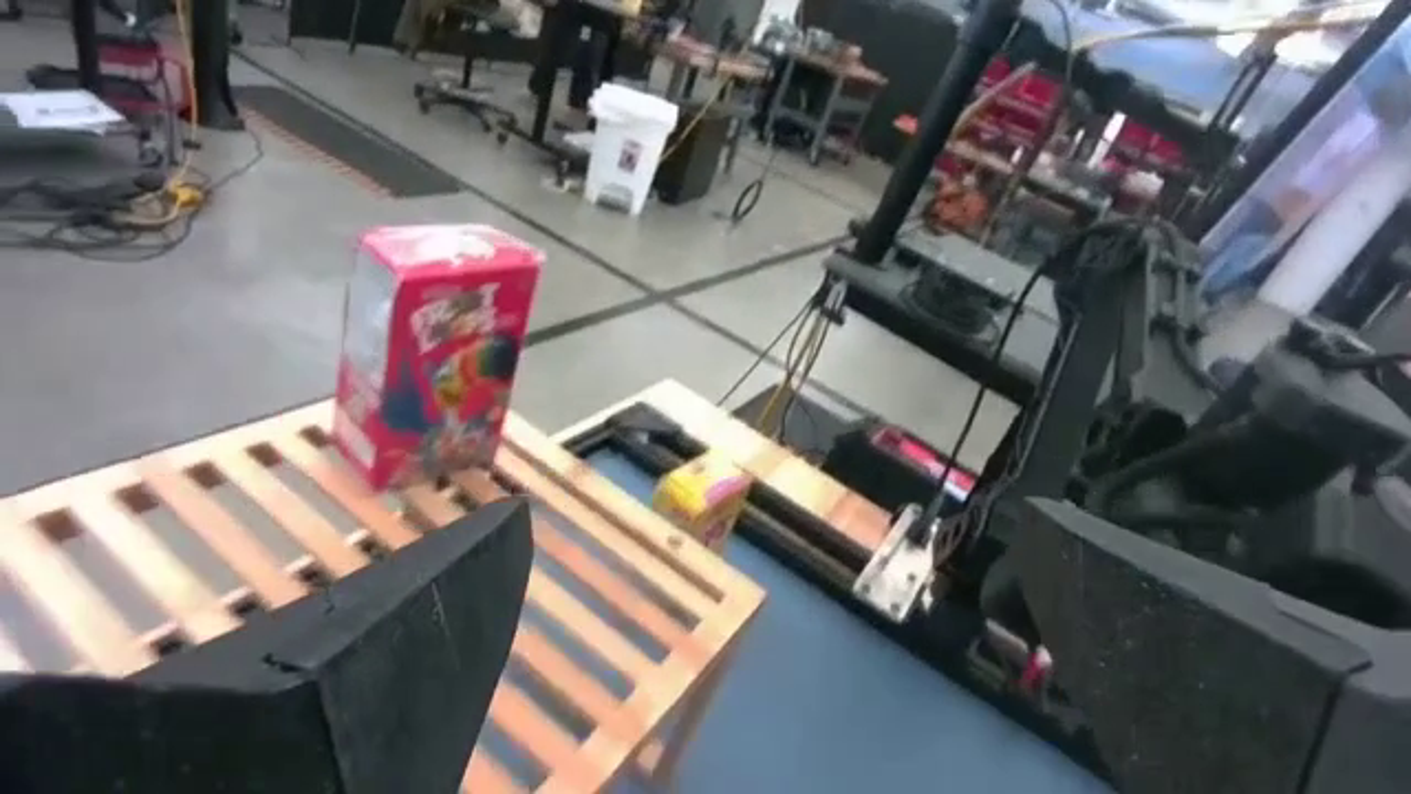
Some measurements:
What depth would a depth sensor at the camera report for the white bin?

around 12.4 feet

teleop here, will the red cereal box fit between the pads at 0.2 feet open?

no

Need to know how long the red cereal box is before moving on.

around 0.4 feet

